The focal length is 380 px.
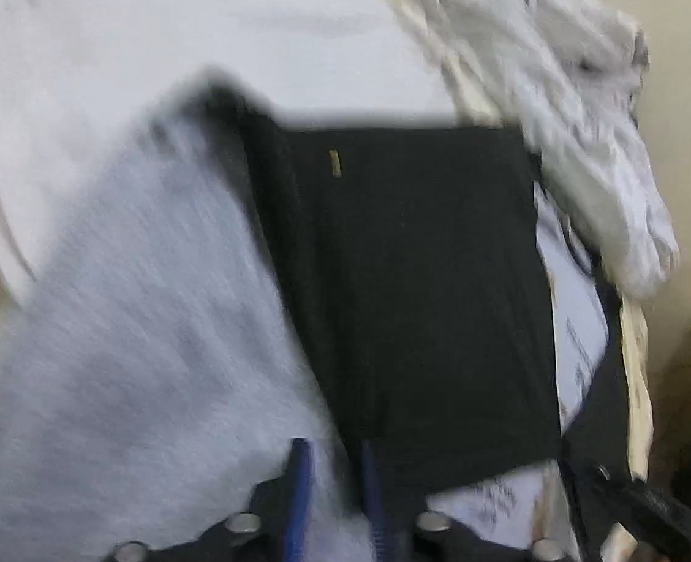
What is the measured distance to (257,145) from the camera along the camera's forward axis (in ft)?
0.450

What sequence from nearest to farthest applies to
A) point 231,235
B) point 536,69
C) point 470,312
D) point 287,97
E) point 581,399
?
point 231,235, point 287,97, point 470,312, point 581,399, point 536,69

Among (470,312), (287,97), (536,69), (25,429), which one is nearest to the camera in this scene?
(25,429)

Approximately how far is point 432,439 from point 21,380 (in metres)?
0.164

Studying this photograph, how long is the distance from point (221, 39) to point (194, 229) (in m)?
0.109

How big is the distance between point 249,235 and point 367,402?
0.078 metres

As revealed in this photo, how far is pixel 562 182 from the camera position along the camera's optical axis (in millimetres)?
417

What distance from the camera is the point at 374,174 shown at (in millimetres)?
184

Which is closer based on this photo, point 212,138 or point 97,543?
point 97,543

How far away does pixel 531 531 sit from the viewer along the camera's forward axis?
0.693ft

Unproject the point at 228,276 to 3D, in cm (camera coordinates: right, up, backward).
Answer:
(-3.8, 0.2, -12.1)

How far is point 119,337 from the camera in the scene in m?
0.090

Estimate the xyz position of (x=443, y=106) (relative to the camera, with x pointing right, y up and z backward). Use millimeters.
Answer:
(76, 139, -271)

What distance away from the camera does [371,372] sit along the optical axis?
0.149 m

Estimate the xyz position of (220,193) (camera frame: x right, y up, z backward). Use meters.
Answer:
(-0.043, 0.032, -0.127)

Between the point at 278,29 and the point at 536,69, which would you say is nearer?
the point at 278,29

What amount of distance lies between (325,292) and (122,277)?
7.5cm

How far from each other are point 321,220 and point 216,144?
0.052m

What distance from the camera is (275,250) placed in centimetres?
13.5

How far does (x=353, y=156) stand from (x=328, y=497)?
0.150 meters

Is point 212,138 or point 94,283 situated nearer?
point 94,283

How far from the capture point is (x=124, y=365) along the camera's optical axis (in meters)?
0.089

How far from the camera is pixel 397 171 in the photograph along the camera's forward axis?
197mm
